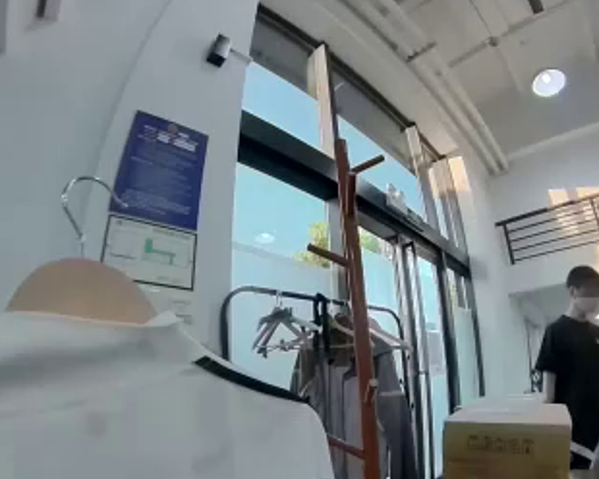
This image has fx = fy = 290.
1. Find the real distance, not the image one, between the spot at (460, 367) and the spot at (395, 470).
Around 2.39 meters.
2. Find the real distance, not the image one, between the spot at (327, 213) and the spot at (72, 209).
Around 1.62 meters.
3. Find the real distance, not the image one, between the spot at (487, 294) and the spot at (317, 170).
Around 2.99 meters.
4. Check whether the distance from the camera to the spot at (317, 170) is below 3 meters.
Yep
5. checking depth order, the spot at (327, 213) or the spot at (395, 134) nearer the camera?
The spot at (327, 213) is nearer the lens.
